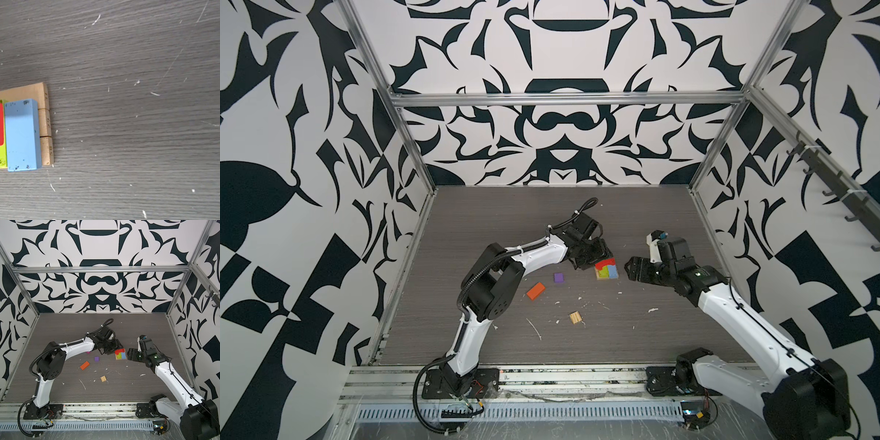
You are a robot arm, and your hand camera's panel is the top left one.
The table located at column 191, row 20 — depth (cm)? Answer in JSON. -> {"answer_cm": 22.4}
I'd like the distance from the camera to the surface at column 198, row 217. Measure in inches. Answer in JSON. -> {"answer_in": 8.0}
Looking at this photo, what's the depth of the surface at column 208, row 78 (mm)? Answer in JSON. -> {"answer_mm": 217}
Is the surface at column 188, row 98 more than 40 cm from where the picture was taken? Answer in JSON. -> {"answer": false}
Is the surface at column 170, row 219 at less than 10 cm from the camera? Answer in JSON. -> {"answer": false}
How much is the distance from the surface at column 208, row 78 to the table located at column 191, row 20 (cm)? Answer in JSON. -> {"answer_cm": 5.0}
